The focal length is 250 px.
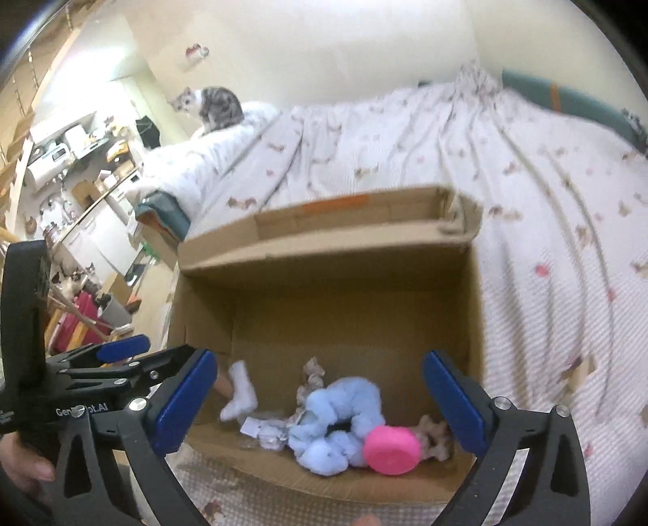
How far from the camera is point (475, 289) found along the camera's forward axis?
140 mm

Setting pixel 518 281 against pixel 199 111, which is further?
pixel 199 111

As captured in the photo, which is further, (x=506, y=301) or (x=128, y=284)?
(x=128, y=284)

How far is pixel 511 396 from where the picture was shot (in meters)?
0.18

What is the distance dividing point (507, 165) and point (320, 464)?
0.65 meters

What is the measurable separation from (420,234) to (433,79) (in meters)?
1.64

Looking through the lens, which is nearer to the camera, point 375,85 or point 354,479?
point 354,479

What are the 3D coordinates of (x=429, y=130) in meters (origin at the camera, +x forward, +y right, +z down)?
(0.682, 0.368, -0.515)

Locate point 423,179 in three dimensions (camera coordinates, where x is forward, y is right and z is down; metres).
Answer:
(0.474, 0.219, -0.217)

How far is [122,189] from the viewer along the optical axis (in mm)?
1978

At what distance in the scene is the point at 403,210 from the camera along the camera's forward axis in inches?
12.78

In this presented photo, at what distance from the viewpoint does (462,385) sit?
73 mm

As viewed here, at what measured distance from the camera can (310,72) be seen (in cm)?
117.1

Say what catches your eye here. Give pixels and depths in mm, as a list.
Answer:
- white sock [240, 390]: 260 mm

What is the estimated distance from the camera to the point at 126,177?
6.656 ft

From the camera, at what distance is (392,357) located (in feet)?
0.79

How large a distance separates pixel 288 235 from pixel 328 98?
1426 millimetres

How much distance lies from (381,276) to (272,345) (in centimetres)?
15.9
